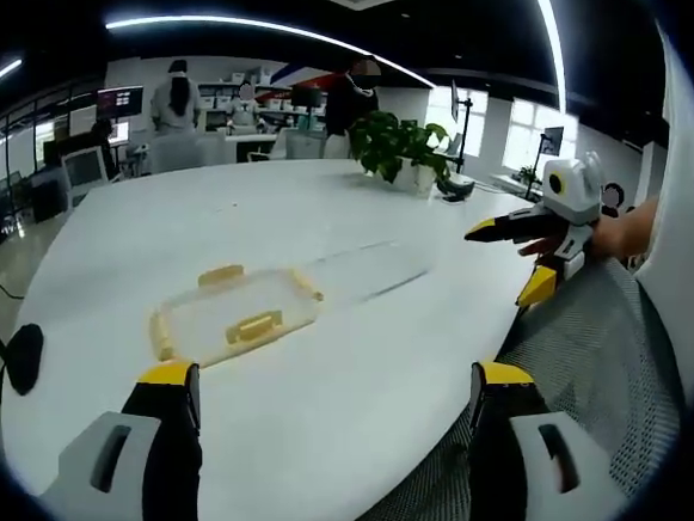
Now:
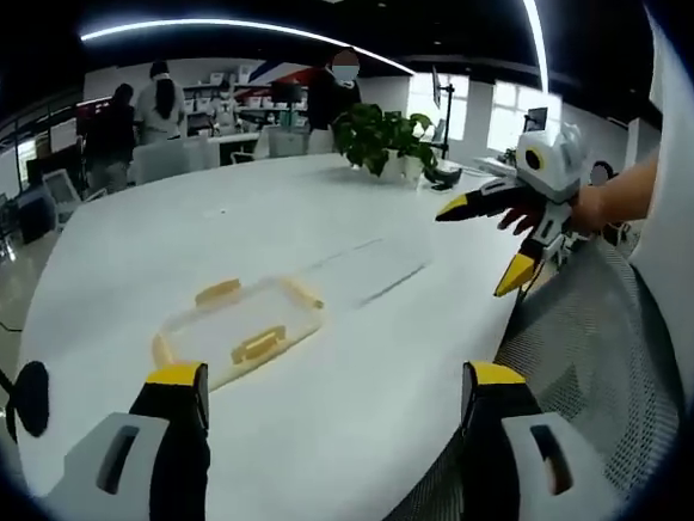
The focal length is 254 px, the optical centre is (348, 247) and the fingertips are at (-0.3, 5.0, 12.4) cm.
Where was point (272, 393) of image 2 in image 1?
[264, 376]
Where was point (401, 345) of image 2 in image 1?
[400, 343]
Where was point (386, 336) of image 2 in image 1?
[385, 332]
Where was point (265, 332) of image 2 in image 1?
[261, 315]
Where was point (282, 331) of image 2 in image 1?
[278, 316]
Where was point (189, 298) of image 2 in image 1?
[192, 278]
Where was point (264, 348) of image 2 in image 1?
[259, 331]
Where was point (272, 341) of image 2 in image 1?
[268, 325]
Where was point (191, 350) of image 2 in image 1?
[187, 327]
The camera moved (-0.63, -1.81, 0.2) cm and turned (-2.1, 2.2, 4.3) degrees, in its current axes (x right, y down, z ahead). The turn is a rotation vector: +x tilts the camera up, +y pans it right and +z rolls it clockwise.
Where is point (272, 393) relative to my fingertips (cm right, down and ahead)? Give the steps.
Match in image 1: (264, 376)
Lens distortion: too large to triangulate
Estimated depth ≈ 19.5 cm
Right of the camera ≈ -6.8 cm
Down from the camera ≈ 13.2 cm
From the fingertips = (right, down, depth) - fingertips = (-6.8, 13.2, 19.5) - (-0.3, 5.0, 12.4) = (-6.5, 8.2, 7.1) cm
Between the fingers? no
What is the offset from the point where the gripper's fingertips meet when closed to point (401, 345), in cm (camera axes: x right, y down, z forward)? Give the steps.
Match in image 1: (400, 343)
Lens distortion: too large to triangulate
Estimated depth ≈ 25.8 cm
Right of the camera ≈ 5.8 cm
Down from the camera ≈ 10.7 cm
From the fingertips = (right, down, depth) - fingertips = (5.8, 10.7, 25.8) - (-0.3, 5.0, 12.4) = (6.1, 5.7, 13.4) cm
Between the fingers? no
